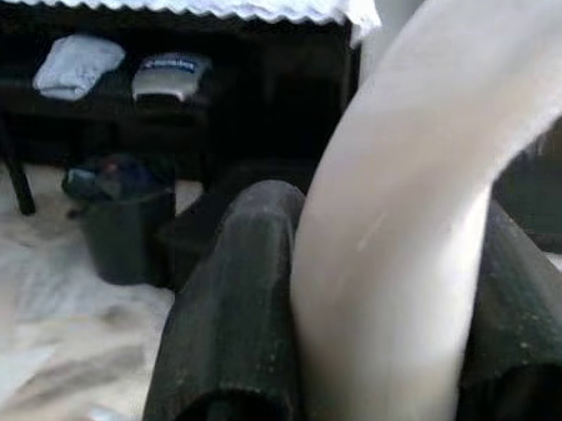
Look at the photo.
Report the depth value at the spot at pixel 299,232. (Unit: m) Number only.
0.062

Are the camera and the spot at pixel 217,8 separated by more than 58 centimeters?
Yep.

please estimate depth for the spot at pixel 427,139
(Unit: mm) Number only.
62

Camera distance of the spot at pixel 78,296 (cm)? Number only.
119.3

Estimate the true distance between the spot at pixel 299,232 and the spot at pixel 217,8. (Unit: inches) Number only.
46.1

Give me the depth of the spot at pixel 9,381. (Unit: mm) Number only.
995

